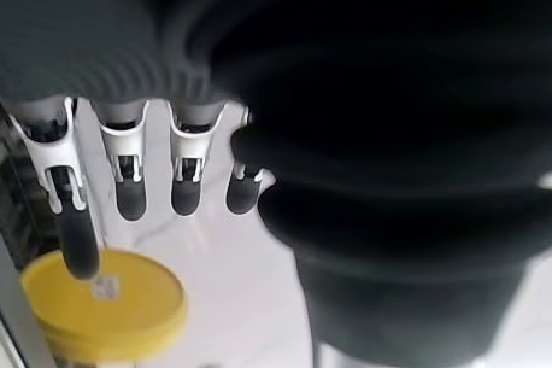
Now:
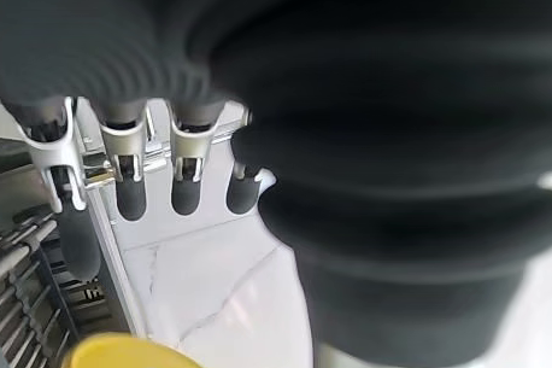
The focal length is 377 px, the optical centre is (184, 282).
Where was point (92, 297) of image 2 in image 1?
hidden
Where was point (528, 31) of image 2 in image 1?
on the gripper
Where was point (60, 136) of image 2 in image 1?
on the gripper
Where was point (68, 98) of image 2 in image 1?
on the gripper
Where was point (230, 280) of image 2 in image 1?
hidden
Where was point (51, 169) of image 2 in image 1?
on the gripper
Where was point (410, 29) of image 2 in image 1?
on the gripper
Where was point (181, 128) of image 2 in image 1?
on the gripper
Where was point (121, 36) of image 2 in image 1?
on the gripper
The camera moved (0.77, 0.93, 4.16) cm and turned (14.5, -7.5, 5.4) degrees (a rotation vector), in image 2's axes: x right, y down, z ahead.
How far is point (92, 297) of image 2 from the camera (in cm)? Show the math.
Same point in image 1: hidden, so can't triangulate
Depth by eye ≈ 51.6 cm
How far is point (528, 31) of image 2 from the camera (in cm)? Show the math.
Same point in image 1: it moves with the camera, so can't triangulate
Depth by eye ≈ 4.0 cm
